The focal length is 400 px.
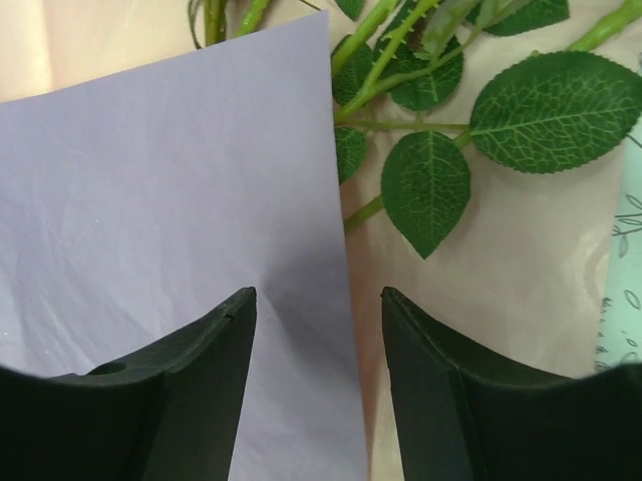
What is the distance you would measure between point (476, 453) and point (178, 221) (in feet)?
0.555

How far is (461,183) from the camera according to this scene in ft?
0.448

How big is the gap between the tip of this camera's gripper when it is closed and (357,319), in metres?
0.029

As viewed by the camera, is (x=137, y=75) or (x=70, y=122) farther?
(x=70, y=122)

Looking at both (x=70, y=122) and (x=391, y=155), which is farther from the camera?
(x=70, y=122)

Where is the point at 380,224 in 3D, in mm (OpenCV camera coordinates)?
(24, -8, 159)

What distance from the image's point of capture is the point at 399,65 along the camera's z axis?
0.135 m

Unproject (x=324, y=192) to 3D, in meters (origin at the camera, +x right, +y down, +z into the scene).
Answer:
(0.001, -0.021, 0.161)

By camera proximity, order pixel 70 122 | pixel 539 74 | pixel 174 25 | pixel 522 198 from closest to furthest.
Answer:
1. pixel 539 74
2. pixel 522 198
3. pixel 174 25
4. pixel 70 122

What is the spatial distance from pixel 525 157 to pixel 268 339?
0.432ft

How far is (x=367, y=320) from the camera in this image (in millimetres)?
168

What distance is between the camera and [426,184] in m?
0.138

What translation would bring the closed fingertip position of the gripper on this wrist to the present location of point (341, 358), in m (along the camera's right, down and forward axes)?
(0.010, 0.031, 0.025)

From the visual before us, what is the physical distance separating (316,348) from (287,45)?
0.422ft

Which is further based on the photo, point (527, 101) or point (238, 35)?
point (238, 35)

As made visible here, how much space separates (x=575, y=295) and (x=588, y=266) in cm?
1.1

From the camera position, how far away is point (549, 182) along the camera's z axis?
5.21 inches

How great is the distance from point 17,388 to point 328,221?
13.1 centimetres

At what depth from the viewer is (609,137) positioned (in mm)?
119

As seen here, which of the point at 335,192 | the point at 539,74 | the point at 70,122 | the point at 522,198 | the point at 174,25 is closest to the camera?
the point at 539,74

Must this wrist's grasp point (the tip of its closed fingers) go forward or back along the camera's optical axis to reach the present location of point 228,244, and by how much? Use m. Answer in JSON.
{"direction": "forward", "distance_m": 0.036}

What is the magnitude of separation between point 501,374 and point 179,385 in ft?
0.190

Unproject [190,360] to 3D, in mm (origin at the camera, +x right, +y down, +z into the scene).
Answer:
(-27, 24, 80)

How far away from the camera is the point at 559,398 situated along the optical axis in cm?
4.4

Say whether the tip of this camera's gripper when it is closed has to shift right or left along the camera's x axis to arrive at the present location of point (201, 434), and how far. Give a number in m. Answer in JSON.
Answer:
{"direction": "left", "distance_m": 0.025}

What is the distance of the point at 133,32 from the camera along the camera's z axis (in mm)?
195

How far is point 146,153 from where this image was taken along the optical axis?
19.1cm
